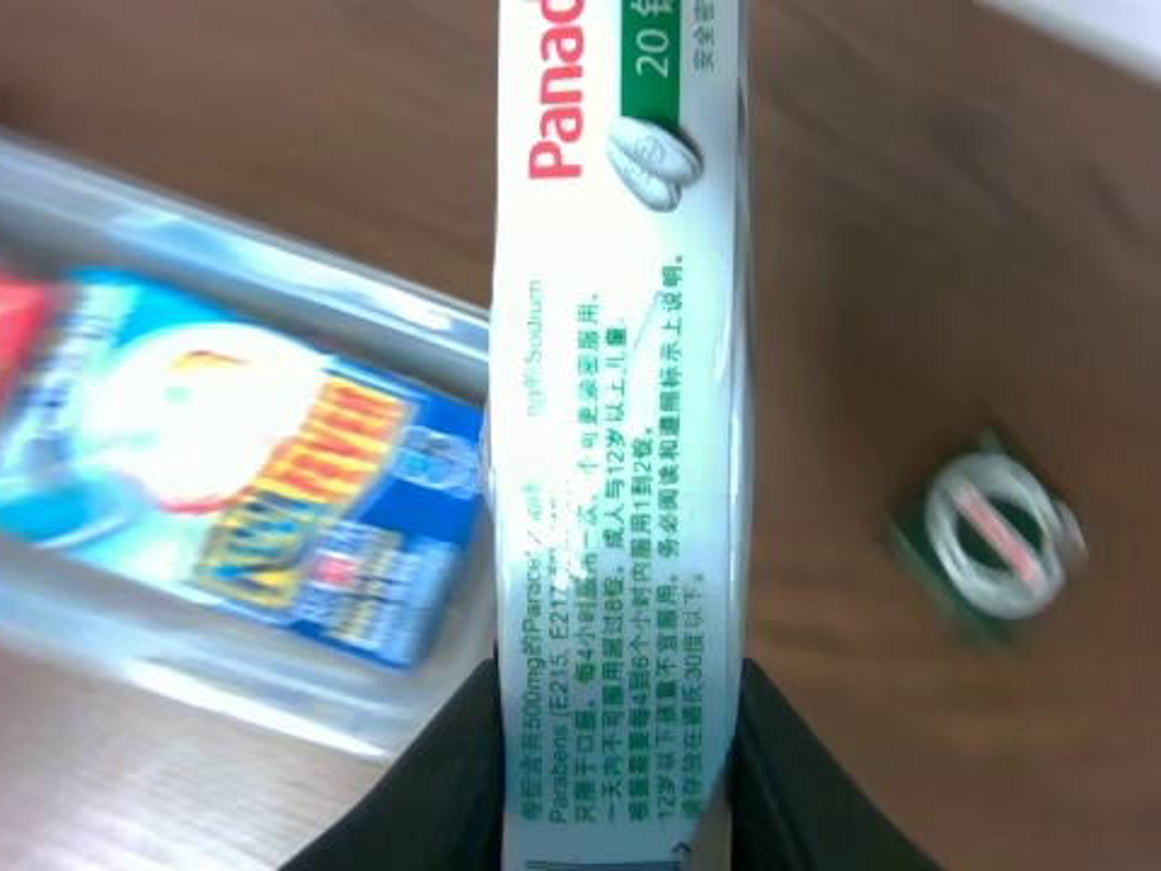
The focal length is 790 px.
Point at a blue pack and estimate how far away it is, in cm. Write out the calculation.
Location: (218, 460)
Edge pixels: (25, 385), (461, 558)
Span in pixels = sqrt((461 - 25)^2 + (558 - 385)^2) = 469 px
True span ≈ 17.4 cm
Distance from the camera = focal length * true span / span in pixels = 790 * 17.4 / 469 = 29.3 cm
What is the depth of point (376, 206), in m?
0.35
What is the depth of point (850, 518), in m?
0.35
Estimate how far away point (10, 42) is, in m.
0.34
